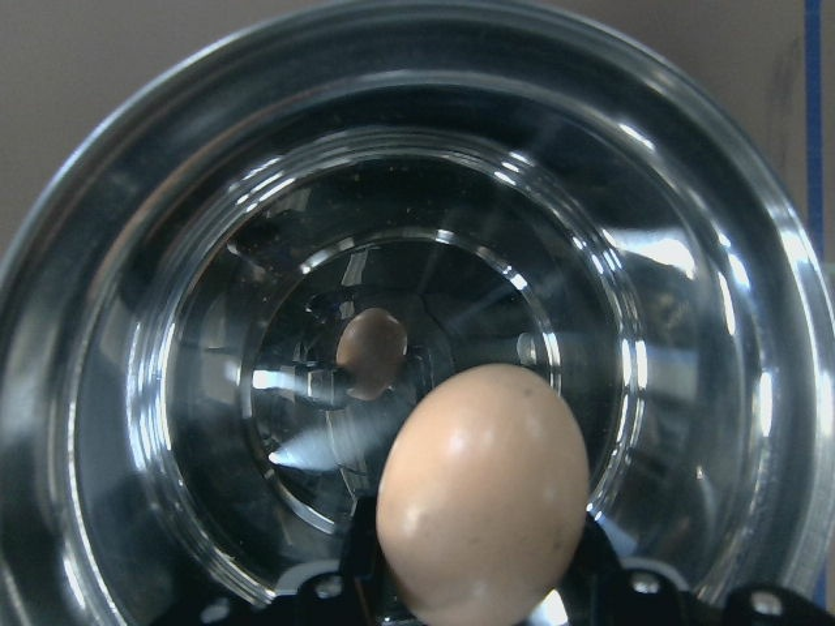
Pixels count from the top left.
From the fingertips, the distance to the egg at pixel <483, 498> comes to 4.7 cm.
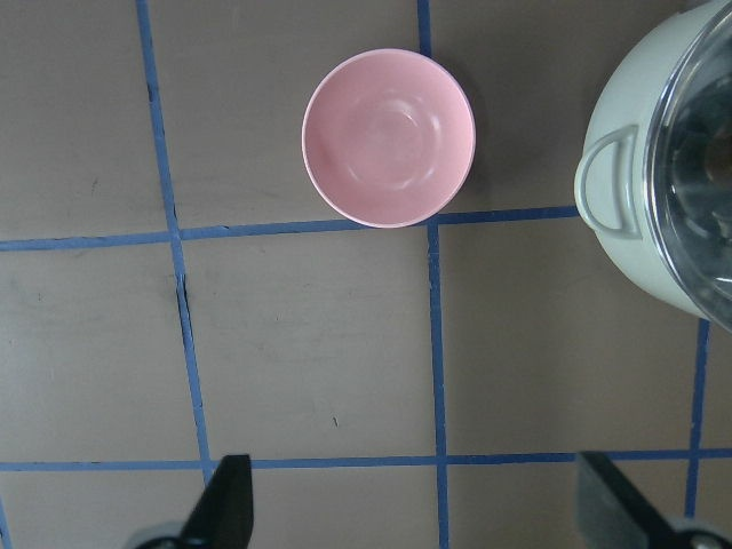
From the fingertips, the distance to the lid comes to 37.0 cm.
